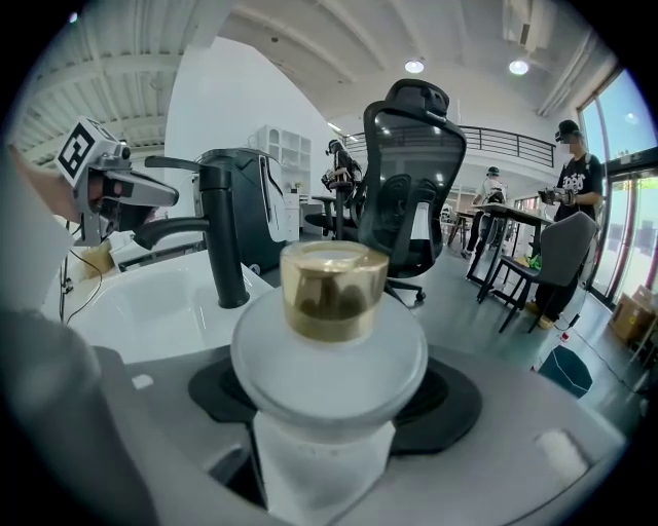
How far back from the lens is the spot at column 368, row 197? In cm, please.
The depth is 60.3 centimetres.
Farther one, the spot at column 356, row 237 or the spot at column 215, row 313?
I think the spot at column 356, row 237.
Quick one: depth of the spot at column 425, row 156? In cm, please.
Maybe 50.9 centimetres.
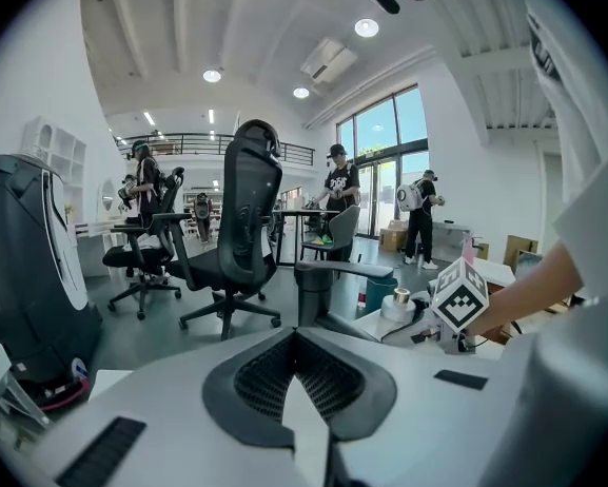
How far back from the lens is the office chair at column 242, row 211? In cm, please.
The depth is 71.6 centimetres.
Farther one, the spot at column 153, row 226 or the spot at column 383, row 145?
I think the spot at column 383, row 145.
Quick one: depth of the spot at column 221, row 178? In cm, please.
Maybe 486.4 centimetres.
